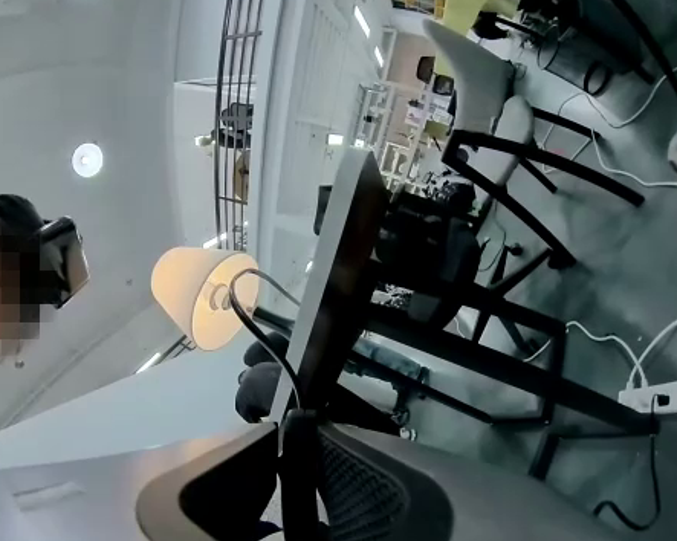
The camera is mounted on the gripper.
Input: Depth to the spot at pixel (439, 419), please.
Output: around 1.102 metres
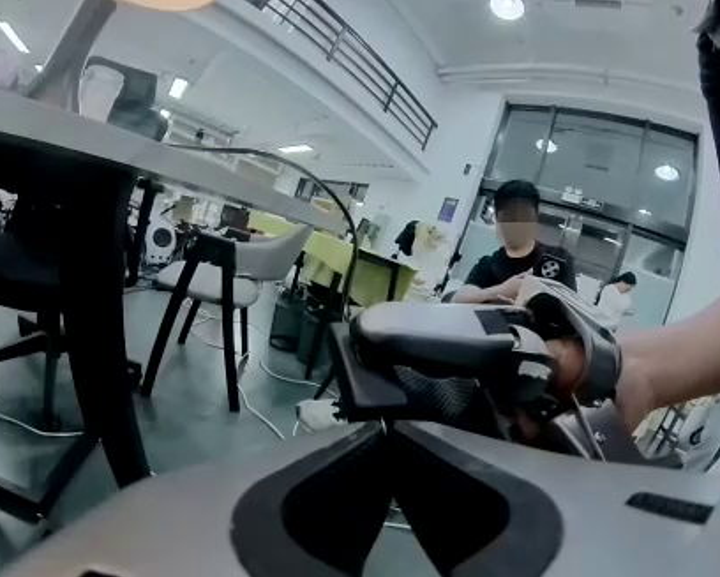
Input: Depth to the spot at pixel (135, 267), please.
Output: around 0.747 metres
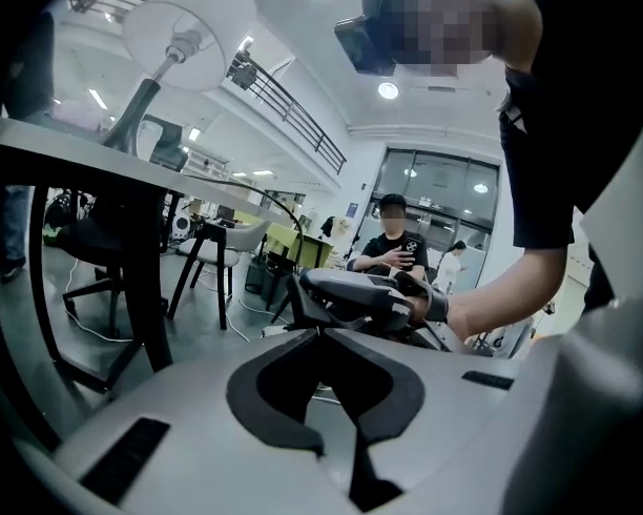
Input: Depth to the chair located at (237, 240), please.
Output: around 0.766 metres
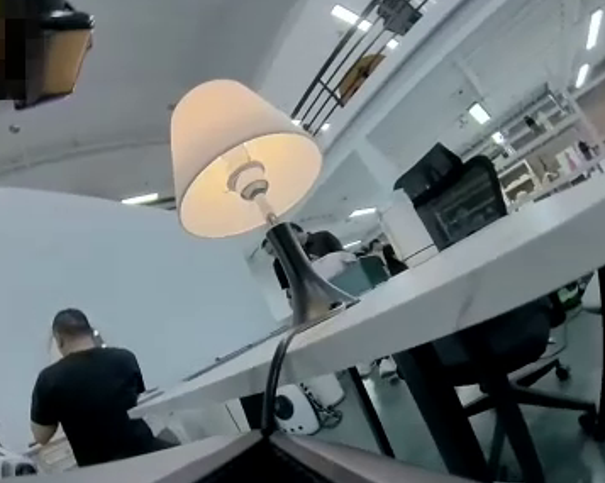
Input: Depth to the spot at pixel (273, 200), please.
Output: around 0.415 metres
